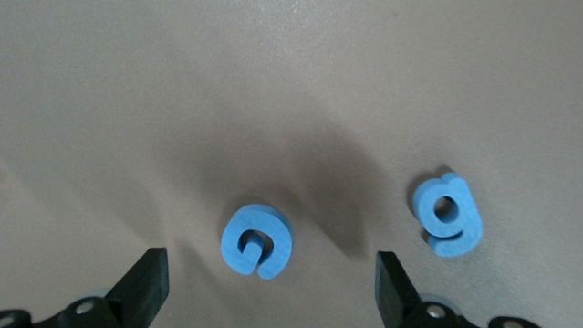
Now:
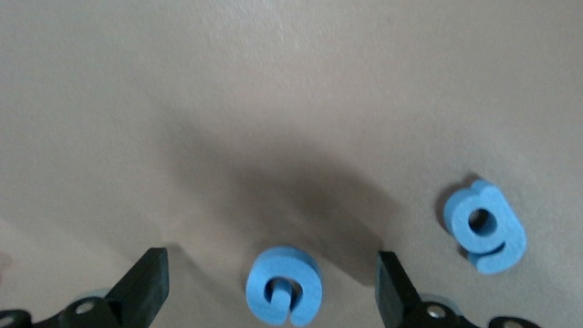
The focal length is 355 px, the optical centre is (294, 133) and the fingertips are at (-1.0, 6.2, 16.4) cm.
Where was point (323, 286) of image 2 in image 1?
[293, 244]
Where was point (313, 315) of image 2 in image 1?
[279, 270]
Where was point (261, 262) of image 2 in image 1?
[239, 215]
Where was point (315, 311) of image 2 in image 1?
[281, 266]
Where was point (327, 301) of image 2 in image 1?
[294, 260]
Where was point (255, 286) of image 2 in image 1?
[230, 236]
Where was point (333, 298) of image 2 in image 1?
[301, 258]
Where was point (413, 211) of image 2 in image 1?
[386, 191]
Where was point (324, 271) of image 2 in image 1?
[296, 232]
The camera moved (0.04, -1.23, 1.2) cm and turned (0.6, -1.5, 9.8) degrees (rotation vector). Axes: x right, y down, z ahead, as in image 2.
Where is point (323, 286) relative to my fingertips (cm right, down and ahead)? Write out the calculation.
Match in image 1: (293, 244)
Lens distortion: small
Corrected for the turn = (293, 244) rotated by (-0.6, 1.5, -9.8) degrees = (322, 246)
Parallax in y = 246 − 286 = -40 px
Pixels from centre = 246 − 133 = 113 px
Depth = (focal length × move down − pixels from centre × move ahead) / parallax = (355 × (-1.23) − 113 × 1.2) / (-40) = (-436.65 − 135.6) / (-40) = -572.25 / (-40) = 14.3 cm
Right of the camera = (x − centre x) × depth / focal length = (323 − 294) × 14.3 / 355 = 1.2 cm
Down from the camera = (y − centre y) × depth / focal length = (286 − 133) × 14.3 / 355 = 6.2 cm
Offset = (right, down, depth) − fingertips = (1.2, 6.2, 14.3) − (-1.0, 6.2, 16.4) = (2.2, 0.0, -2.1) cm
Between the fingers? maybe
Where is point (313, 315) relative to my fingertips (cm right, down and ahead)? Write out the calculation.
Match in image 1: (279, 270)
Lens distortion: small
Corrected for the turn = (279, 270) rotated by (-0.6, 1.5, -9.8) degrees = (312, 274)
Parallax in y = 274 − 315 = -41 px
Pixels from centre = 274 − 133 = 141 px
Depth = (focal length × move down − pixels from centre × move ahead) / parallax = (355 × (-1.23) − 141 × 1.2) / (-41) = (-436.65 − 169.2) / (-41) = -605.85 / (-41) = 14.8 cm
Right of the camera = (x − centre x) × depth / focal length = (313 − 294) × 14.8 / 355 = 0.8 cm
Down from the camera = (y − centre y) × depth / focal length = (315 − 133) × 14.8 / 355 = 7.6 cm
Offset = (right, down, depth) − fingertips = (0.8, 7.6, 14.8) − (-1.0, 6.2, 16.4) = (1.8, 1.4, -1.6) cm
Between the fingers? maybe
